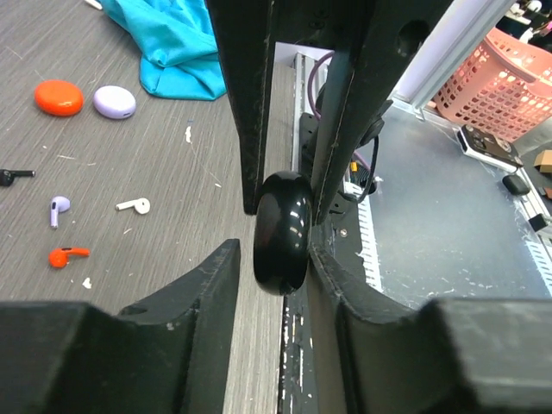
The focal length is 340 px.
- What distance is the surface at (195, 62) from the camera at? Tell me briefly.
- It's 514 millimetres away.
- What distance is the surface at (175, 190) from the camera at? Tell me briefly.
- It's 399 millimetres away.
- What distance is the surface at (40, 264) from the camera at? Tell me briefly.
- It's 299 millimetres away.
- What distance is the surface at (38, 53) from the camera at? Tell me briefly.
- It's 443 millimetres away.
- What distance is the surface at (204, 276) from the camera at? Tell me briefly.
- It's 99 millimetres away.
- What distance is the surface at (410, 148) from the camera at? Tell me briefly.
- It's 655 millimetres away.
- In three-dimensional space, how far apart are the surface at (195, 62) and the surface at (204, 276)? Tell me briefly.
- Close to 492 millimetres.
- is the camera less than 200 millimetres away from the surface at (279, 116)
- no
